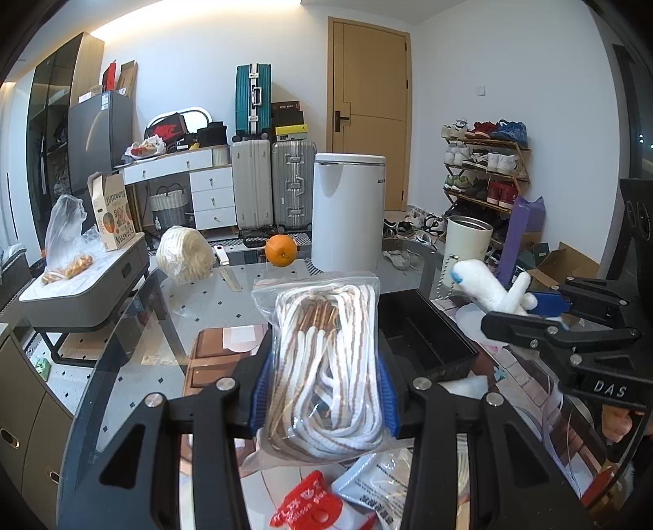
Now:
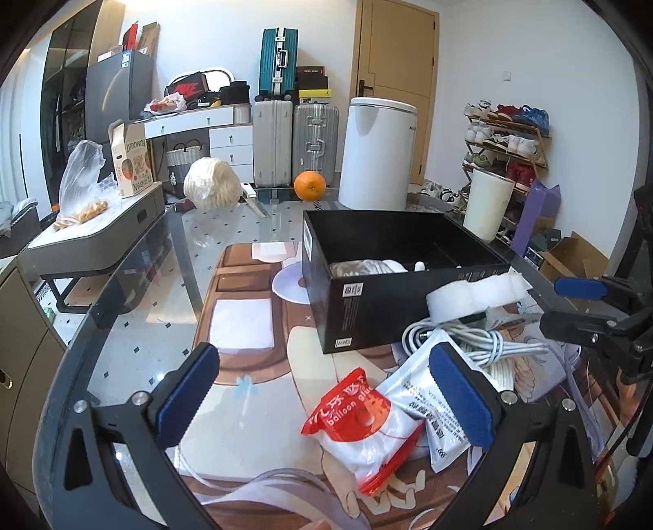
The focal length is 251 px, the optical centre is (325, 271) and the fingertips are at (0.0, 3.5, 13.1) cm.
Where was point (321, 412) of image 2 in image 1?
[282, 513]
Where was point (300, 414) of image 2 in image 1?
[270, 506]
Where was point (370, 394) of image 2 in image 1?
[324, 497]
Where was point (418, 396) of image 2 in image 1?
[370, 490]
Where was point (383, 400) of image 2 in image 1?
[336, 500]
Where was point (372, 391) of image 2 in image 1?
[326, 494]
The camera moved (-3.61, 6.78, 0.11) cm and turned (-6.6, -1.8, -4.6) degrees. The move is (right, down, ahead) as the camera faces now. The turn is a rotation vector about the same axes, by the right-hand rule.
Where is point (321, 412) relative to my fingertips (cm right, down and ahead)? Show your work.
Same point in image 1: (282, 513)
Lens distortion: too large to triangulate
Depth ≈ 12.7 cm
Right of the camera ≈ -0.2 cm
Down from the camera ≈ 8.1 cm
Offset = (right, down, depth) - fingertips = (-0.2, 8.1, 12.7) - (0.0, 3.5, 13.1) = (-0.2, 4.6, -0.4) cm
Between the fingers? no
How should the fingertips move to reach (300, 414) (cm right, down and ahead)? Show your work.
Same point in image 1: (270, 506)
Lens distortion: too large to triangulate
Depth ≈ 14.6 cm
Right of the camera ≈ -1.7 cm
Down from the camera ≈ 9.5 cm
Offset = (right, down, depth) - fingertips = (-1.7, 9.5, 14.6) - (0.0, 3.5, 13.1) = (-1.7, 6.0, 1.5) cm
Between the fingers? no
